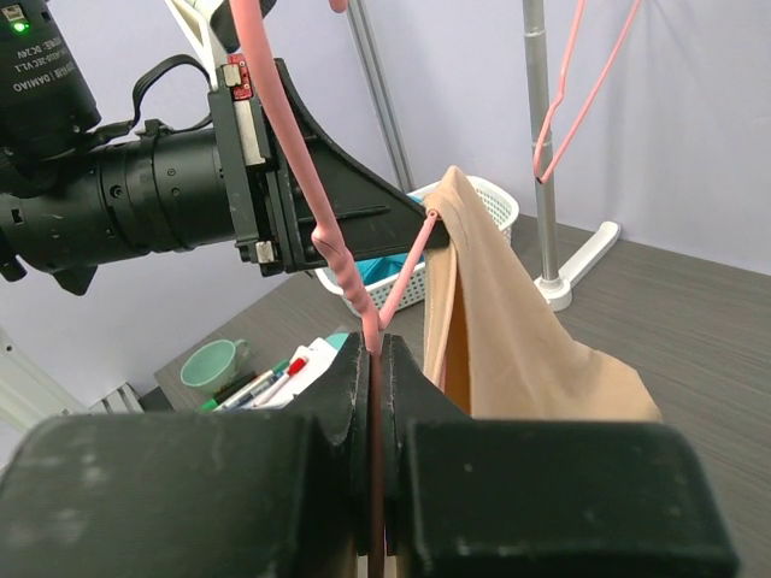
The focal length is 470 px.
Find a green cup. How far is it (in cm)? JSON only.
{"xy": [215, 364], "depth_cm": 76.4}
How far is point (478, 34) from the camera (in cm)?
76.0
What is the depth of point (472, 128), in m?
0.890
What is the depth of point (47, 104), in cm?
19.2
